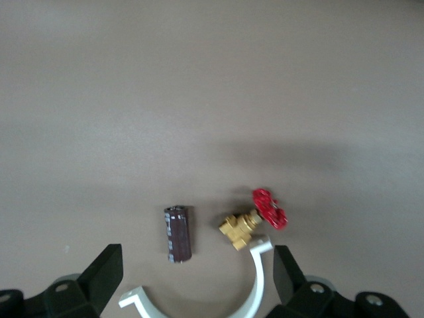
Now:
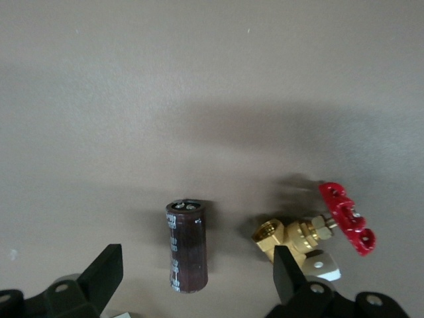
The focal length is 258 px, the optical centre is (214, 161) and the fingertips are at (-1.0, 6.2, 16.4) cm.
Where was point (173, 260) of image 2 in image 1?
[169, 241]
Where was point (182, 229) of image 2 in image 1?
[173, 221]
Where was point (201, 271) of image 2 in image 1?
[186, 248]
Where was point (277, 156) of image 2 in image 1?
[230, 175]
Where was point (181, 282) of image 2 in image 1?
[174, 255]
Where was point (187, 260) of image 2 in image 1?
[177, 241]
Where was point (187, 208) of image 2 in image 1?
[176, 209]
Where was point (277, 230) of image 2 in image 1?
[231, 220]
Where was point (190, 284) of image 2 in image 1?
[180, 256]
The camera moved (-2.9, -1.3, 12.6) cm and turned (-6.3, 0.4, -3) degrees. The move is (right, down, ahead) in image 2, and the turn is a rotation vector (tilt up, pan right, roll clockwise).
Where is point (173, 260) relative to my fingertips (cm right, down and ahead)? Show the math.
In image 1: (169, 241)
Lens distortion: small
Without the rotation = (169, 241) rotated by (6.3, -0.4, 3) degrees = (165, 208)
Disparity in y = 208 - 260 = -52 px
Pixels from centre = 208 - 161 = 47 px
Depth = (focal length * move down - pixels from centre * move ahead) / disparity = (258 * (-1.3) - 47 * 12.6) / (-52) = (-335.4 - 592.2) / (-52) = -927.6 / (-52) = 17.8 cm
Right of the camera = (x - centre x) * depth / focal length = (173 - 214) * 17.8 / 258 = -2.8 cm
Down from the camera = (y - centre y) * depth / focal length = (260 - 161) * 17.8 / 258 = 6.8 cm
Offset = (right, down, depth) - fingertips = (-2.8, 6.8, 17.8) - (-1.0, 6.2, 16.4) = (-1.8, 0.6, 1.4) cm
Would closing now pinch that exact spot? maybe
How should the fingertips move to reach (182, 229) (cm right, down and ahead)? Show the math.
In image 1: (173, 221)
Lens distortion: small
Without the rotation = (173, 221) rotated by (6.3, -0.4, 3) degrees = (170, 190)
Disparity in y = 190 - 229 = -39 px
Pixels from centre = 190 - 161 = 29 px
Depth = (focal length * move down - pixels from centre * move ahead) / disparity = (258 * (-1.3) - 29 * 12.6) / (-39) = (-335.4 - 365.4) / (-39) = -700.8 / (-39) = 18.0 cm
Right of the camera = (x - centre x) * depth / focal length = (182 - 214) * 18.0 / 258 = -2.2 cm
Down from the camera = (y - centre y) * depth / focal length = (229 - 161) * 18.0 / 258 = 4.7 cm
Offset = (right, down, depth) - fingertips = (-2.2, 4.7, 18.0) - (-1.0, 6.2, 16.4) = (-1.2, -1.5, 1.6) cm
Would closing now pinch that exact spot? no
